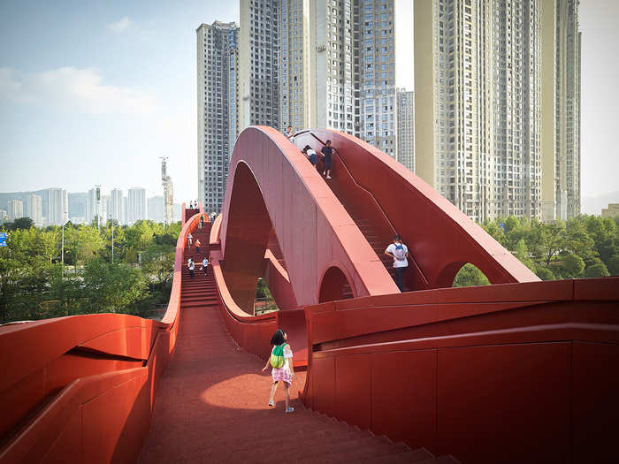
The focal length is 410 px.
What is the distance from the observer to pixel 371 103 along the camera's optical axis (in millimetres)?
77250

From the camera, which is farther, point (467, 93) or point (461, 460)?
point (467, 93)

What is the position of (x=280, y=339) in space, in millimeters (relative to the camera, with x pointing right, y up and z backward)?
(-466, -1751, -6688)

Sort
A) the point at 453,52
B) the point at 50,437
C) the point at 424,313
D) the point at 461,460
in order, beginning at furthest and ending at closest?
the point at 453,52
the point at 424,313
the point at 461,460
the point at 50,437

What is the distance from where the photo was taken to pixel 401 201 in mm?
9586

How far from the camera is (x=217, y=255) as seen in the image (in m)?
24.8

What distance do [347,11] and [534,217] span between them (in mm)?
48691

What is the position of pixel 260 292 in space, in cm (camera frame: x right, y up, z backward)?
(-574, -714, -4819)

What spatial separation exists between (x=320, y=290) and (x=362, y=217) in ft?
9.60

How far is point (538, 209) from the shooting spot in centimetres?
7619

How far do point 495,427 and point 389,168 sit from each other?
7837 mm

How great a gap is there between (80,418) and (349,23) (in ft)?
268

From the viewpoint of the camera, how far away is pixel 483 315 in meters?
3.19

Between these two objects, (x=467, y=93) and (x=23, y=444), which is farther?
(x=467, y=93)

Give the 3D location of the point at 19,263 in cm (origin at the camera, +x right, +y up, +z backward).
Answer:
(-2437, -267, -3456)

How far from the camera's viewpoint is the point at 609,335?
2.30 metres

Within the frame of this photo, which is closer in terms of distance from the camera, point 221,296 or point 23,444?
point 23,444

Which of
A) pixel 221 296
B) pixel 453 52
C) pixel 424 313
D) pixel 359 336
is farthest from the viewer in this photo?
pixel 453 52

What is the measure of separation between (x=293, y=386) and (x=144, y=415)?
3808 mm

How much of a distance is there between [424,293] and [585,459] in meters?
1.77

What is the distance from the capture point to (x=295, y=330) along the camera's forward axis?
9.62 meters

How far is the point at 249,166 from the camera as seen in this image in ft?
53.6

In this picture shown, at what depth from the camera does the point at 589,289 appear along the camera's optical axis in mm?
2469
